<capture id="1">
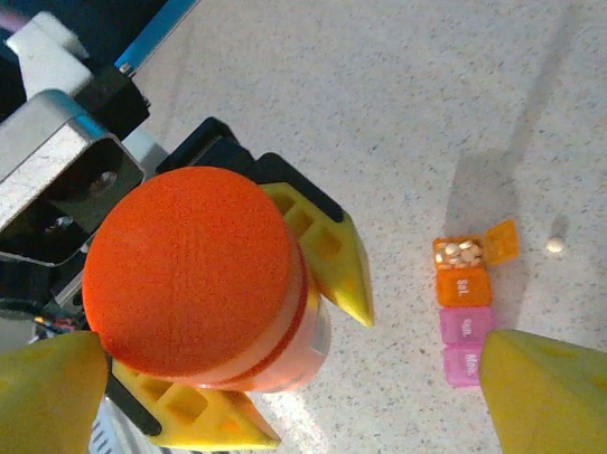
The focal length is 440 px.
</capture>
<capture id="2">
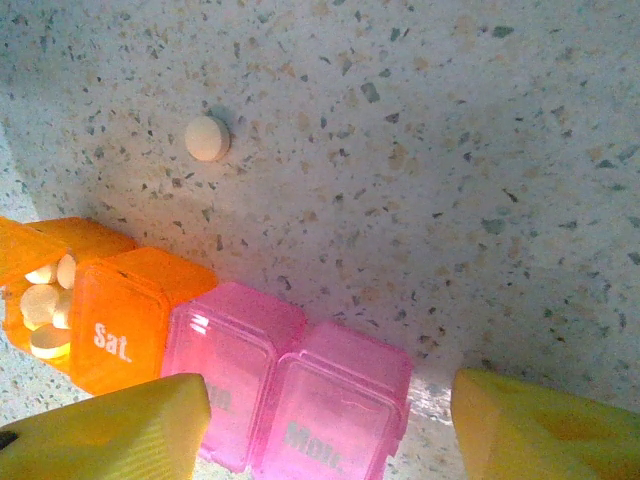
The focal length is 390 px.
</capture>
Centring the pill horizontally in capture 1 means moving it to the left.
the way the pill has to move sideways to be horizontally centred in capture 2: right.
